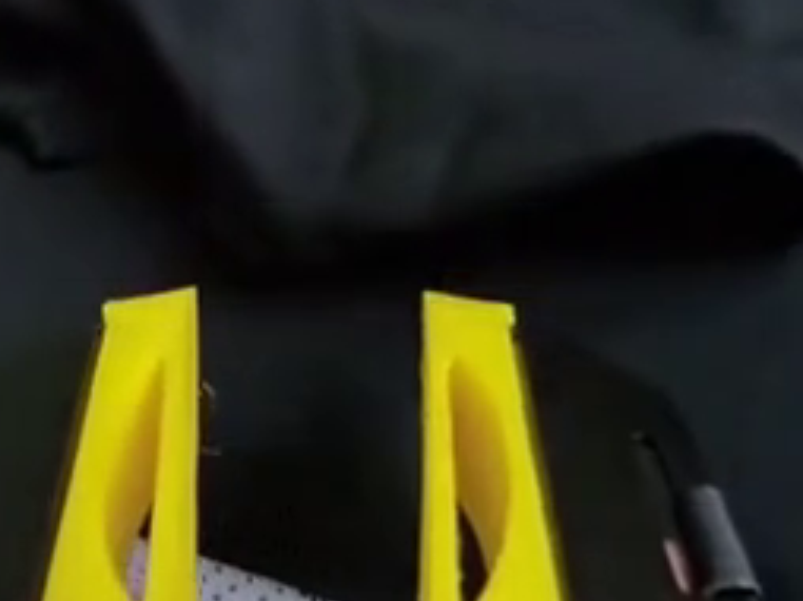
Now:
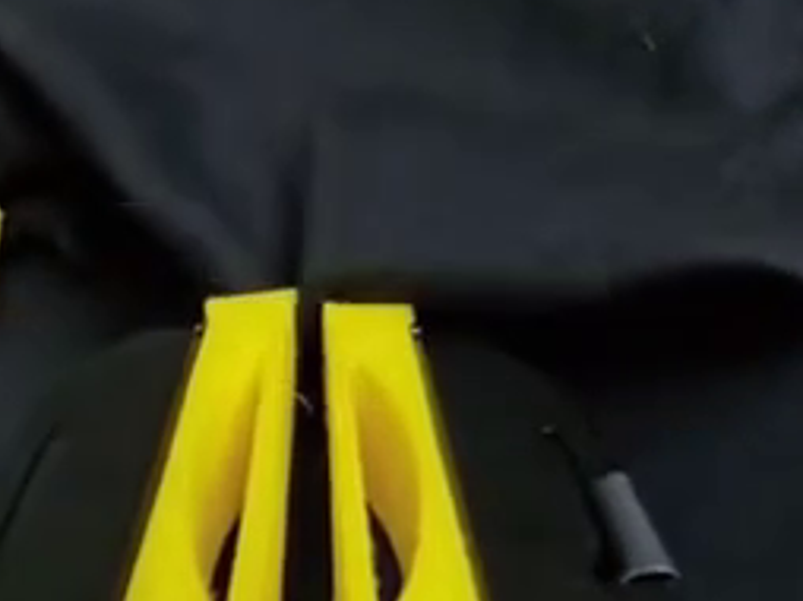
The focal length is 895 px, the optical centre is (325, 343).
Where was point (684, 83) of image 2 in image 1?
[706, 14]
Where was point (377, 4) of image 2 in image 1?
out of view
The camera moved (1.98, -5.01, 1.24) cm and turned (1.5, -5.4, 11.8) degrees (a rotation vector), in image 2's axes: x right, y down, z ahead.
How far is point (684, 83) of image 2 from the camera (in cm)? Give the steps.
Match in image 1: (706, 14)
Lens distortion: too large to triangulate
Depth ≈ 24.7 cm
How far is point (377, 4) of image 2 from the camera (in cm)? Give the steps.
Match in image 1: out of view, so can't triangulate
Depth ≈ 34.3 cm
